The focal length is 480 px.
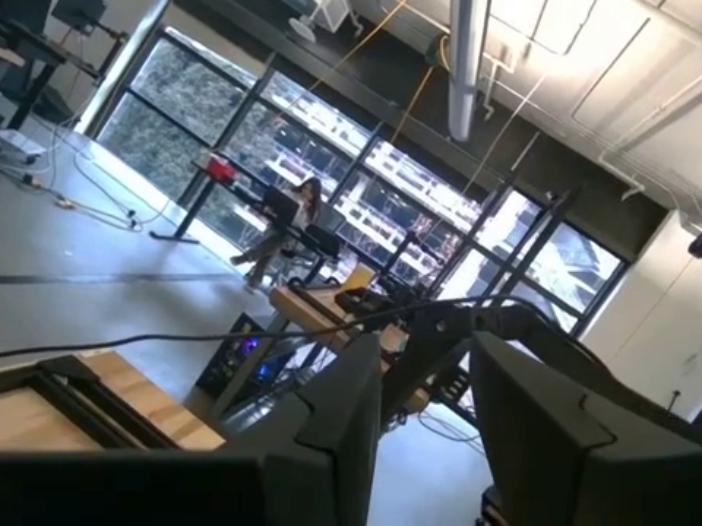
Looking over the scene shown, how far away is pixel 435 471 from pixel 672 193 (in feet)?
10.215

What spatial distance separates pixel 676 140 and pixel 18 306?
14.307 ft

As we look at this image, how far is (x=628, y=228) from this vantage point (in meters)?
4.185

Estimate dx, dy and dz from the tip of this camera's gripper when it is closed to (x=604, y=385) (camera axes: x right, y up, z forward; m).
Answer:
(0.240, -0.104, 0.353)

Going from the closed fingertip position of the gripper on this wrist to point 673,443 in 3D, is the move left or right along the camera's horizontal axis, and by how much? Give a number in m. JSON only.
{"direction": "right", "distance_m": 0.021}

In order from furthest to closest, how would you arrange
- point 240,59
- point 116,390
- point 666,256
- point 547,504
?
point 240,59 > point 666,256 > point 116,390 > point 547,504

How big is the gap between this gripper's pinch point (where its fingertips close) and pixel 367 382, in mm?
33

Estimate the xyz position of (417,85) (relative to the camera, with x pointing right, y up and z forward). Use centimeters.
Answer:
(64.4, 169.8, 449.6)

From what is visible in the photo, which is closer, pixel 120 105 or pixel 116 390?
pixel 116 390

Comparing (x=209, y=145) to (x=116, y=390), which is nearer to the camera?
(x=116, y=390)

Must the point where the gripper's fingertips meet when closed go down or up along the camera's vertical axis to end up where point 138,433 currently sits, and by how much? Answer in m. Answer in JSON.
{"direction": "down", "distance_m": 0.221}

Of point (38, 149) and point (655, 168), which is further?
point (38, 149)

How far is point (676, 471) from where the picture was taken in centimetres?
4.1

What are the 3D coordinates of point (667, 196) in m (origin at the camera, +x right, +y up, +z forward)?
(2.818, 0.594, 3.982)

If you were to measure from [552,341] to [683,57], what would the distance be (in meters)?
3.254

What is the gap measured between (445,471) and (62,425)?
338.0cm

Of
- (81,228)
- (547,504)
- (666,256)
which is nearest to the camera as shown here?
(547,504)

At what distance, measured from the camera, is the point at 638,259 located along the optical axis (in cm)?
406.1

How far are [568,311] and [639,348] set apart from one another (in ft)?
2.193

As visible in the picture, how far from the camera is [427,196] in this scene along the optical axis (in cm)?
446.5

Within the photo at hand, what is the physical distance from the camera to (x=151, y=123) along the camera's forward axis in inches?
198.00

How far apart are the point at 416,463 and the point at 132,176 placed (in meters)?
3.911

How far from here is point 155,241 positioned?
14.284ft

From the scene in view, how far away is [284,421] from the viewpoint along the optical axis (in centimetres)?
6.6

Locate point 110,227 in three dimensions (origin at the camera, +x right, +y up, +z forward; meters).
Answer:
(-1.929, 0.289, 3.969)

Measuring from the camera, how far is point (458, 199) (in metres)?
4.430

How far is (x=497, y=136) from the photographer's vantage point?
4443 mm
